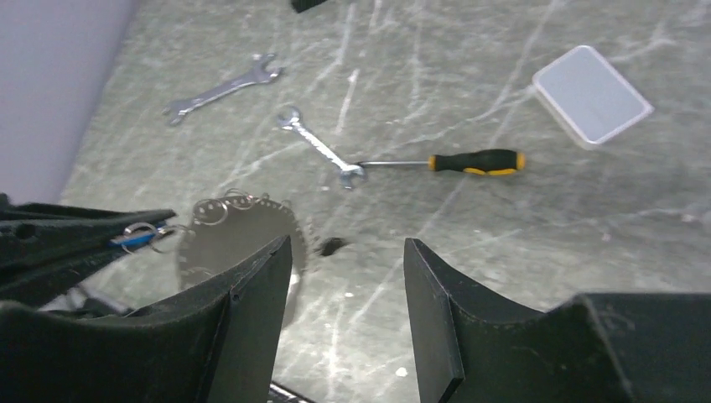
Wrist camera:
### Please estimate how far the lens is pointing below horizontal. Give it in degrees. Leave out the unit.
67

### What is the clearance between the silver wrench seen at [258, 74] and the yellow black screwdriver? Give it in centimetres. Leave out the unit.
22.5

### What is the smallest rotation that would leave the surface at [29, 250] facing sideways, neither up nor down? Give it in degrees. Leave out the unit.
4

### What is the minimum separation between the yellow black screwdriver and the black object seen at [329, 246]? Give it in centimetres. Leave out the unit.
9.5

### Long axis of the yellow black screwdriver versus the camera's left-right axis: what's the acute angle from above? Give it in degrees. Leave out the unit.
7

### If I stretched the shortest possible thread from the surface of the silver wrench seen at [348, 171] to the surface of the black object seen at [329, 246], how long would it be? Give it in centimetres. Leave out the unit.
6.7

